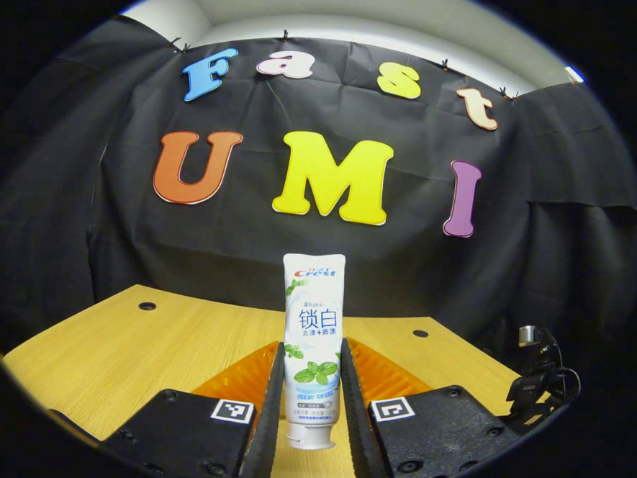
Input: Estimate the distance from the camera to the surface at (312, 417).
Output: approx. 9 cm
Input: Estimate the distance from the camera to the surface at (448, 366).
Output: approx. 41 cm
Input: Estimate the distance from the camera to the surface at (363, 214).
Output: approx. 70 cm
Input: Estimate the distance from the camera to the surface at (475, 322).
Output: approx. 67 cm
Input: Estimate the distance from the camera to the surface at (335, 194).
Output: approx. 68 cm
